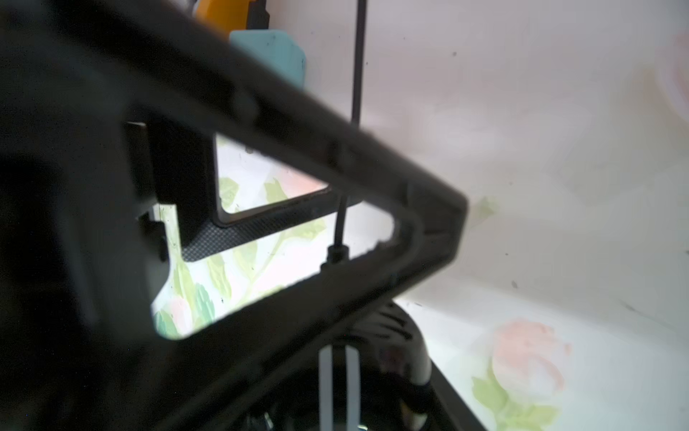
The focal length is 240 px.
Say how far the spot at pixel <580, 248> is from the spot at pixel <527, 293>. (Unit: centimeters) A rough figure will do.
Roughly 3 centimeters.

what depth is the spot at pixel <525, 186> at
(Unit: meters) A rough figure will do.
Roughly 0.12 meters.

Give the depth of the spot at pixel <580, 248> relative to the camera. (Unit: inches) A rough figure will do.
Roughly 4 inches.

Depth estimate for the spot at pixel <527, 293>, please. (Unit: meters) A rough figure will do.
Roughly 0.12 meters.

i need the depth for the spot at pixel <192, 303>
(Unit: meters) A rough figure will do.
Roughly 0.23 meters.

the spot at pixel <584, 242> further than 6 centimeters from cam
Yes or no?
Yes.

